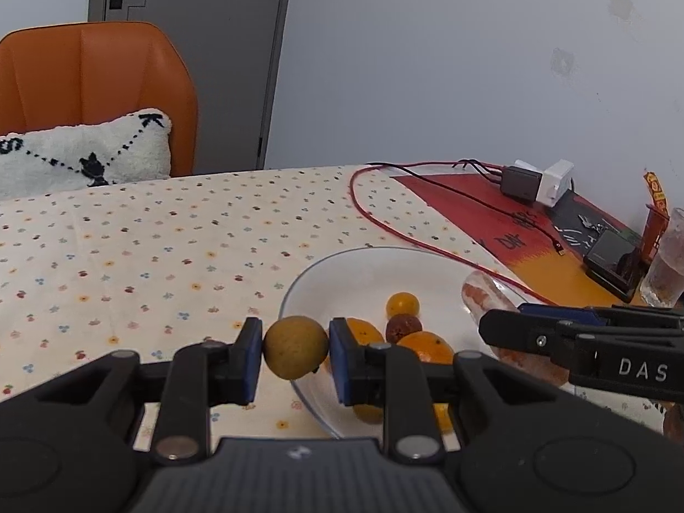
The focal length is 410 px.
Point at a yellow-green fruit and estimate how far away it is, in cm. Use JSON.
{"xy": [295, 343], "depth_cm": 14.0}
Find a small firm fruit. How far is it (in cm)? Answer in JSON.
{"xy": [402, 303], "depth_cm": 29.1}
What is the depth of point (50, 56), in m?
0.669
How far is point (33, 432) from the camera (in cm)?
5.4
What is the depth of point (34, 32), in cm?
64.1
